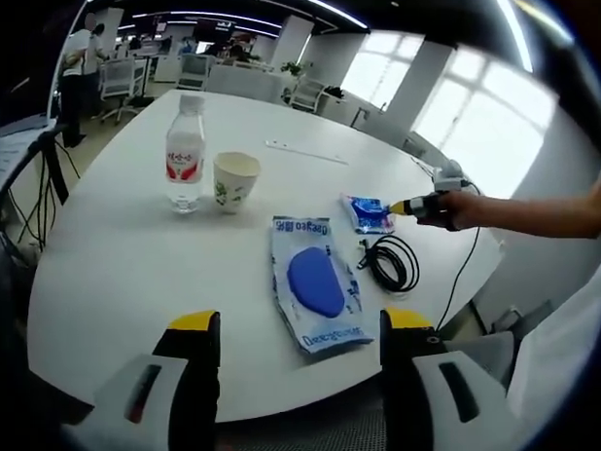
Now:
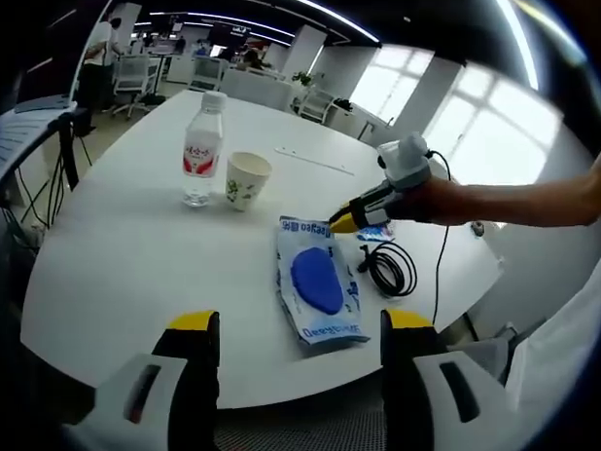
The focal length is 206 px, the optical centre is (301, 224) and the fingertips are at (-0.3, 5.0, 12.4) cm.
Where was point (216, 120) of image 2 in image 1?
[197, 122]
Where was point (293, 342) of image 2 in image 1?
[293, 350]
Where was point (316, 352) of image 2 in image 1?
[318, 358]
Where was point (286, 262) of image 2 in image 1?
[282, 266]
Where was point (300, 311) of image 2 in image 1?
[298, 317]
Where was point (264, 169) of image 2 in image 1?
[252, 168]
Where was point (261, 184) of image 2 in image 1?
[250, 185]
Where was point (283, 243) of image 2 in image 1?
[278, 245]
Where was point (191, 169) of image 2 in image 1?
[175, 175]
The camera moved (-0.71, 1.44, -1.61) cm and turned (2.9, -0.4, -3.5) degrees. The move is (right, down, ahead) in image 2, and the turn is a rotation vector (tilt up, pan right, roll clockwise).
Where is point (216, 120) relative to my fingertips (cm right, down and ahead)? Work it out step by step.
In image 1: (197, 122)
Lens distortion: too large to triangulate
Estimated depth ≈ 22.5 cm
Right of the camera ≈ -10.9 cm
Down from the camera ≈ -13.4 cm
From the fingertips = (right, down, depth) − fingertips = (-10.9, -13.4, 22.5) − (-0.3, 5.0, 12.4) = (-10.6, -18.4, 10.1) cm
Would closing now pinch that exact spot? no
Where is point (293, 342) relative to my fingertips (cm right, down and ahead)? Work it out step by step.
In image 1: (293, 350)
Lens distortion: too large to triangulate
Estimated depth ≈ 21.3 cm
Right of the camera ≈ -0.9 cm
Down from the camera ≈ 13.9 cm
From the fingertips = (right, down, depth) − fingertips = (-0.9, 13.9, 21.3) − (-0.3, 5.0, 12.4) = (-0.6, 8.9, 8.9) cm
Would closing now pinch that exact spot? no
